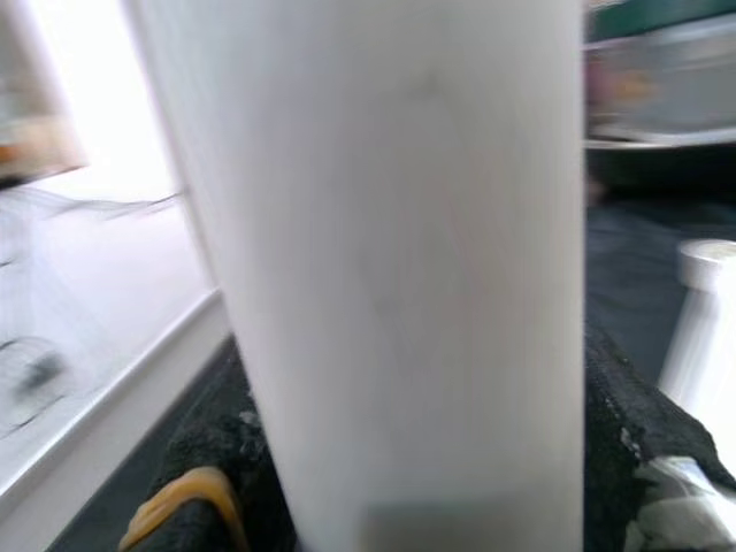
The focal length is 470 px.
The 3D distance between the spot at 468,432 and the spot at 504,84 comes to four centimetres.
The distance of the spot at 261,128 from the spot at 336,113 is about one centimetre.
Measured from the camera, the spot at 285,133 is five centimetres away.
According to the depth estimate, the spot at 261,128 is five centimetres from the camera.
